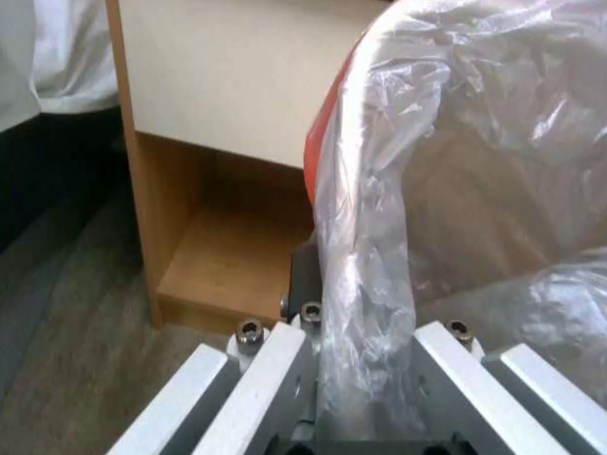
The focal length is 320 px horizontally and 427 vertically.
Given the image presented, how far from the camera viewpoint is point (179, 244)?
55.5cm

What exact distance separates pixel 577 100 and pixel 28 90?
1.058ft

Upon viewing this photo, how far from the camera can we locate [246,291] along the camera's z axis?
518mm

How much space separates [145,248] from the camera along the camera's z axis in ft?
1.48

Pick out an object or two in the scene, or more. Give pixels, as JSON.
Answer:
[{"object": "garbage bag", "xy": [392, 209]}]

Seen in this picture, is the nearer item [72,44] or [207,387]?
[207,387]

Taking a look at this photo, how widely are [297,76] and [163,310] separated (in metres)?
0.37

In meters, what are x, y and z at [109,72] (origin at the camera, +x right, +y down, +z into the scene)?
(-0.246, -0.148, 0.398)

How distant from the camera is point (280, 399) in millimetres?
74

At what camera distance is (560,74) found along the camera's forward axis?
4.64 inches

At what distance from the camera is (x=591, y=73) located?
11.6 cm

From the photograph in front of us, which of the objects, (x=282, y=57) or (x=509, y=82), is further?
(x=282, y=57)

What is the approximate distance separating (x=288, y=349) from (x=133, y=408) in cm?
46.7

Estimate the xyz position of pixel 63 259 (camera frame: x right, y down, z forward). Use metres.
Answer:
(-0.433, 0.044, 0.564)

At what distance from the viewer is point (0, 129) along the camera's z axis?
237 millimetres

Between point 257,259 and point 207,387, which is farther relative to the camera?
point 257,259

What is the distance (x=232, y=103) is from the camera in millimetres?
340
